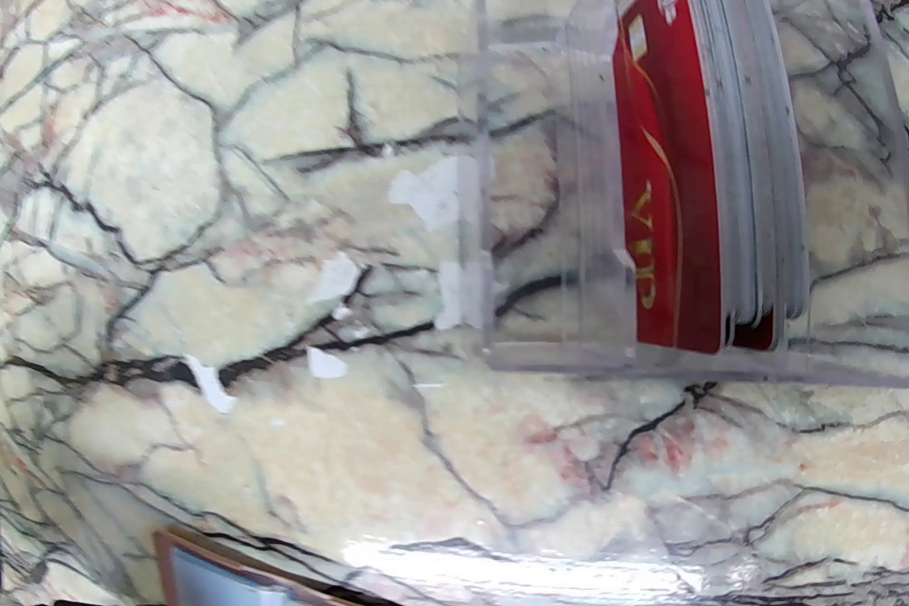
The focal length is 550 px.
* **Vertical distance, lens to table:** 17 centimetres
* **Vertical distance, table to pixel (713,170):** 7 centimetres
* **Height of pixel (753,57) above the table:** 7 centimetres
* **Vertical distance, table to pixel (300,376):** 0 centimetres
